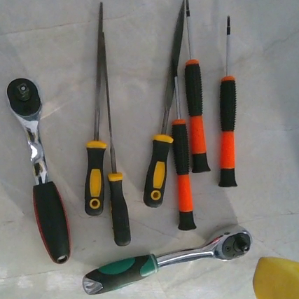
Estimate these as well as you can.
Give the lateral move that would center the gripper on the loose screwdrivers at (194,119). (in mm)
68 mm right
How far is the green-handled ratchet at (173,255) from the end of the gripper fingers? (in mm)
167 mm
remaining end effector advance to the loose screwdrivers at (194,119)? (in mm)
159 mm
